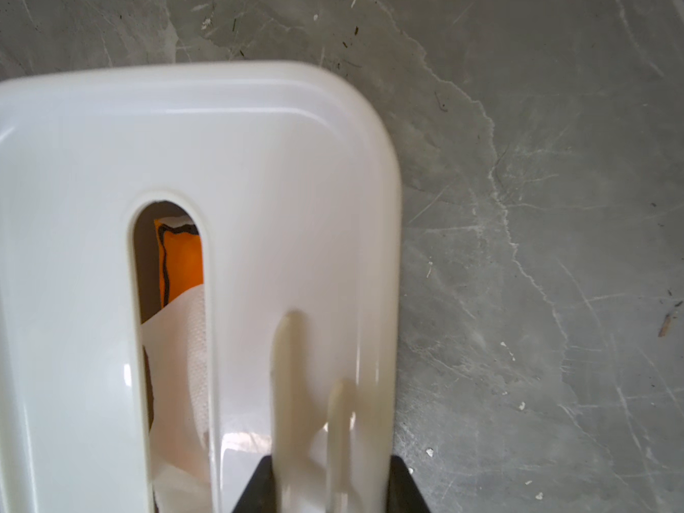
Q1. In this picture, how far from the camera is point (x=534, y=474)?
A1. 20.1 cm

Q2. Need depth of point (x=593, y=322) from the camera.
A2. 19.1 cm

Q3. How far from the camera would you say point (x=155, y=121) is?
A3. 9.4 cm

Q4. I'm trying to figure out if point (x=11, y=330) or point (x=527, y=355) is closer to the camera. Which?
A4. point (x=11, y=330)

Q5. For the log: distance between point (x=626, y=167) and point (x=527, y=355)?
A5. 10.2 cm

